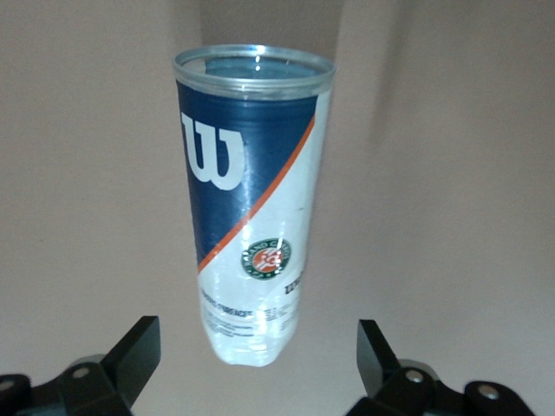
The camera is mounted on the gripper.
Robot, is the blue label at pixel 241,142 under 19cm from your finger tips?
yes
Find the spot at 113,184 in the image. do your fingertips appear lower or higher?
lower
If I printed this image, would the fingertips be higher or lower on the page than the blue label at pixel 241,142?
lower
